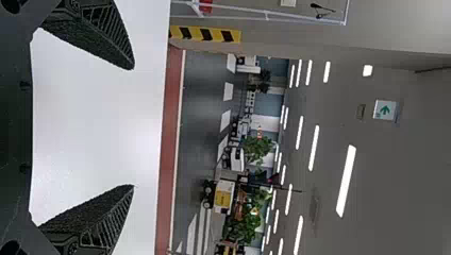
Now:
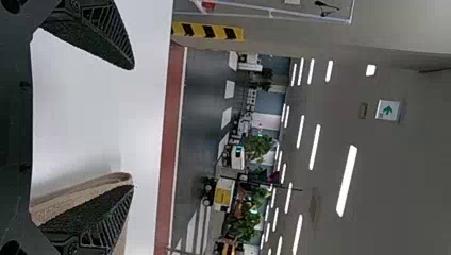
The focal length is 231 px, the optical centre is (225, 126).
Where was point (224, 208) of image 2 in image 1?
[225, 211]
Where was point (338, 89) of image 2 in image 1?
[336, 90]
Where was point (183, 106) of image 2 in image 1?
[182, 109]
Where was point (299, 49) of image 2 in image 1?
[296, 51]
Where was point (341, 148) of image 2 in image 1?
[340, 148]
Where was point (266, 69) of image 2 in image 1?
[264, 71]
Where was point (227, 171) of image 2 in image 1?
[226, 173]
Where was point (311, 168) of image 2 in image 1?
[310, 169]
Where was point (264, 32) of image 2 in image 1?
[261, 34]
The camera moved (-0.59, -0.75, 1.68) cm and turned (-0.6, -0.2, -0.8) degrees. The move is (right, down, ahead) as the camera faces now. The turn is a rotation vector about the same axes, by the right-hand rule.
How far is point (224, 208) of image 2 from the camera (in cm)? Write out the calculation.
In image 1: (225, 211)
Lens distortion: small
With the camera's turn undone = (225, 211) rotated by (0.6, 0.2, 0.8) degrees = (225, 208)
Parallax in x = 225 - 224 = 1 px, too small to triangulate
Depth ~ 540.2 cm
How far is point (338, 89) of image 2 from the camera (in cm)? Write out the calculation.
In image 1: (336, 90)
Lens distortion: small
With the camera's turn undone = (336, 90) rotated by (0.6, 0.2, 0.8) degrees = (338, 89)
Parallax in x = 338 - 338 = 0 px, too small to triangulate
Depth ~ 510.9 cm
